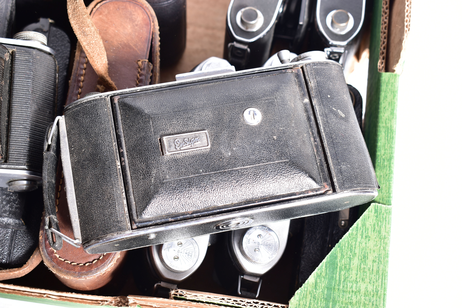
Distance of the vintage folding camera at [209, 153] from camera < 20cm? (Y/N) N.
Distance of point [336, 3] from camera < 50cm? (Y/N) Y.
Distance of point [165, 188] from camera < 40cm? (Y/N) Y.
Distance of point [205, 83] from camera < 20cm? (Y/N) N.
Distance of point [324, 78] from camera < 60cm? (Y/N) Y.
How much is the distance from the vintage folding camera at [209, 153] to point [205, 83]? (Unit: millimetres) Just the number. 40
